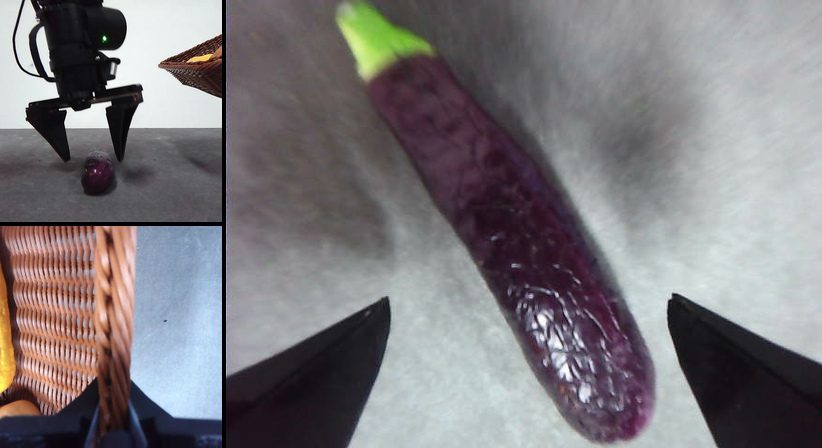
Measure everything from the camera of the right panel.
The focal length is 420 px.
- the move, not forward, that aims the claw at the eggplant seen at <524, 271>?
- 2 mm to the left, 15 mm up.
